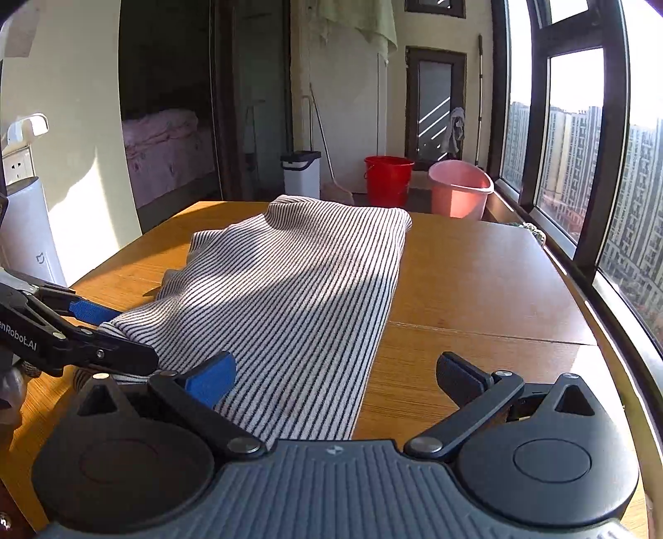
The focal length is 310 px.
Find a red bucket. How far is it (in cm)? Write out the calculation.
Location: (388, 180)
Opposite edges: (365, 179), (409, 184)
Size in the image = sqrt((409 - 365)^2 + (184 - 179)^2) = 44 px
True size: about 29.5 cm
Depth = focal length * true size / size in the image = 310 * 29.5 / 44 = 207.8 cm
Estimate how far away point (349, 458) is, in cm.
5.3
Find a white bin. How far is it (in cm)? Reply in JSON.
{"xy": [301, 174], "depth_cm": 174.0}
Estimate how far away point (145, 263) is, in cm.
34.0
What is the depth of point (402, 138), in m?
2.08
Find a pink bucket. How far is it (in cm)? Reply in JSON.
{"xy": [460, 195], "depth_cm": 159.5}
